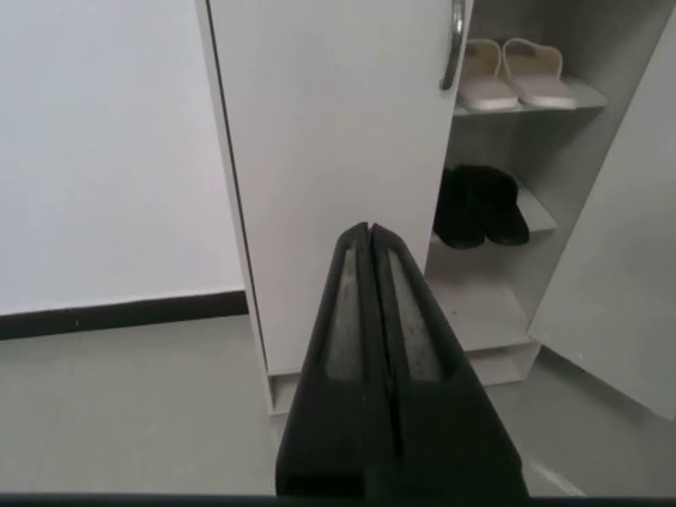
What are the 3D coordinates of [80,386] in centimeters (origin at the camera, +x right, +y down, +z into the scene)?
(-54.1, 28.0, 94.7)

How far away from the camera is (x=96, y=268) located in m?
0.94

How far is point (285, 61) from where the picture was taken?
0.44m

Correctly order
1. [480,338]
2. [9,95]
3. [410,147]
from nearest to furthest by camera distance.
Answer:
[410,147], [9,95], [480,338]

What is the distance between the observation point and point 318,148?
0.51m

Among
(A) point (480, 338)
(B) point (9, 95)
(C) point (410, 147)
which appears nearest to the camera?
(C) point (410, 147)

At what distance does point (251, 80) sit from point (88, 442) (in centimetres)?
79.0

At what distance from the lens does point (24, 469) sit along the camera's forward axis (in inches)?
32.75

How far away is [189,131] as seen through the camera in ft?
2.58

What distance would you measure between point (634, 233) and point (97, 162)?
864mm

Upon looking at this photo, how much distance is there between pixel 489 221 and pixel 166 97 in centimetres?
56.8

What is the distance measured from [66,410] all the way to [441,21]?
966mm

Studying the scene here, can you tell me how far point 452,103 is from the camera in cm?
50.8

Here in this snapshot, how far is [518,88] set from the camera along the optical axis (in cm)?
60.5

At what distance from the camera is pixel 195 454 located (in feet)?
2.82

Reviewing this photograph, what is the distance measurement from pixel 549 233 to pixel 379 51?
0.51 metres

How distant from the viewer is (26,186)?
0.80 m

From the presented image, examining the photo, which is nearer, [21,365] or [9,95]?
[9,95]

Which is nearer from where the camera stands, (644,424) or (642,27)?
(642,27)

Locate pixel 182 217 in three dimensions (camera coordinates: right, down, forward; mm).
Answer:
(-306, -70, 896)

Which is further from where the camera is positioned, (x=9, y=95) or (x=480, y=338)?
(x=480, y=338)

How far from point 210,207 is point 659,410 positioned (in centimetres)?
86.5

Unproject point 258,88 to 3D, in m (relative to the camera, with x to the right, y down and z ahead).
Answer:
(-0.078, -0.162, 0.449)
